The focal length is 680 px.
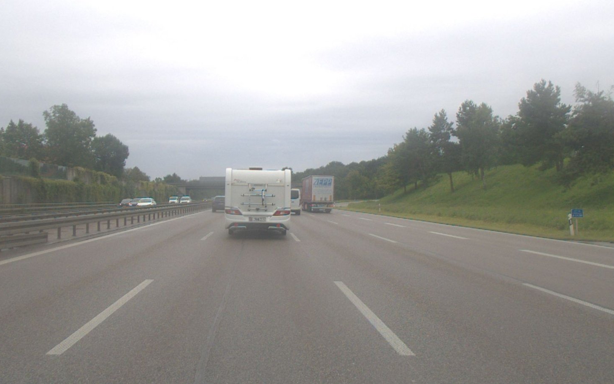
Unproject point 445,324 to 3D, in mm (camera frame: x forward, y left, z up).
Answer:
(8292, -1666, -1518)

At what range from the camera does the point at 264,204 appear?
78.8 ft

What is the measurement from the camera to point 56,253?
17130 millimetres

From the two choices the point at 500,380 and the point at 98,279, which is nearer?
the point at 500,380

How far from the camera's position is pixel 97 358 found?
6.29m

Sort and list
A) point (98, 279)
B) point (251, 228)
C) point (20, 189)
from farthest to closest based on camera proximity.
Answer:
point (20, 189) → point (251, 228) → point (98, 279)

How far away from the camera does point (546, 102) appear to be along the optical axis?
6549 centimetres

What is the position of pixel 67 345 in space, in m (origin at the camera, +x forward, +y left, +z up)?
(6.89, 2.46, -1.51)

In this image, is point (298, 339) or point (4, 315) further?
point (4, 315)

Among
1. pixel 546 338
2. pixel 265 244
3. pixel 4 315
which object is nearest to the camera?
pixel 546 338

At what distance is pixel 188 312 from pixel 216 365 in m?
2.83

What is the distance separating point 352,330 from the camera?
793 centimetres

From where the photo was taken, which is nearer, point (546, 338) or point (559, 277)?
point (546, 338)

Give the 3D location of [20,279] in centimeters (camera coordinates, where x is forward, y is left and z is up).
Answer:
(1179, 505, -148)

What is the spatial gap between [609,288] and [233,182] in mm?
14160

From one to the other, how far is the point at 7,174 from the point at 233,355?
75951mm

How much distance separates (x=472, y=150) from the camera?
266ft

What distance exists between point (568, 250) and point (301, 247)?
8.40 metres

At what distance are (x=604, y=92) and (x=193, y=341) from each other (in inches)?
2417

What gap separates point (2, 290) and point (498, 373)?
789 centimetres

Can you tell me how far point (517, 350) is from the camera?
278 inches

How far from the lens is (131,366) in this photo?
6064 mm

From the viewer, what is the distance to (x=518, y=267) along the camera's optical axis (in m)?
15.8
